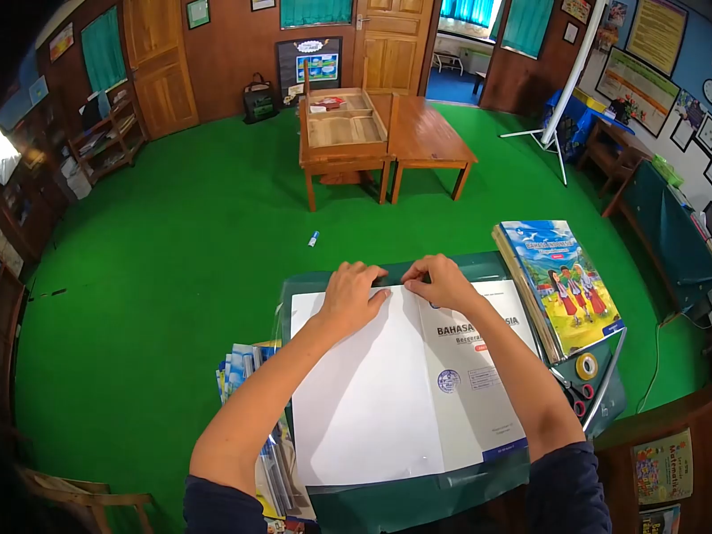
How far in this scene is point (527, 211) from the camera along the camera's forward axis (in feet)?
5.185

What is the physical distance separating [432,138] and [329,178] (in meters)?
0.667

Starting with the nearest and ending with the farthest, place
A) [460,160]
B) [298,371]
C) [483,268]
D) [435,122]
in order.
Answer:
[298,371] → [483,268] → [460,160] → [435,122]

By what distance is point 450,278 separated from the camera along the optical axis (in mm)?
365

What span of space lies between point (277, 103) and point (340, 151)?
1.650 meters

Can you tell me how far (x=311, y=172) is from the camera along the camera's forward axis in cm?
131.6

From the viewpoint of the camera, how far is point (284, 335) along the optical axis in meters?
0.406

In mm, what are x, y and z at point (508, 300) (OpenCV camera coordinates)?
(266, 59, 426)

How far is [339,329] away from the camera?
333 mm

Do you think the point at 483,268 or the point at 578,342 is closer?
the point at 578,342

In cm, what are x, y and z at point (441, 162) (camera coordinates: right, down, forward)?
(43.6, -55.1, 131.3)

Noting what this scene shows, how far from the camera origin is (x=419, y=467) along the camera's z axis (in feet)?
0.933

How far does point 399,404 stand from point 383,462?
0.283 feet

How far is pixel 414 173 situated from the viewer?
1767 millimetres

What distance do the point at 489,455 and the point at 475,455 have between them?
24 millimetres

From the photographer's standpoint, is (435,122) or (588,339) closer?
(588,339)

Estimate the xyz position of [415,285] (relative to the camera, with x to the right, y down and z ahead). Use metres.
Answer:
(0.091, 0.029, 0.412)

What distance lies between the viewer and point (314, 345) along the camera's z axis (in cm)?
31.4

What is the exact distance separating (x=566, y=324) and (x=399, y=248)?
3.654ft

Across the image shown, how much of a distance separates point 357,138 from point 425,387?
1343 mm

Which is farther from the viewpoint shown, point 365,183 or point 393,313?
point 365,183

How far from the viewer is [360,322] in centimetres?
36.1

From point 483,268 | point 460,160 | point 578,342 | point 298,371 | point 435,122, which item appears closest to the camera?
point 298,371
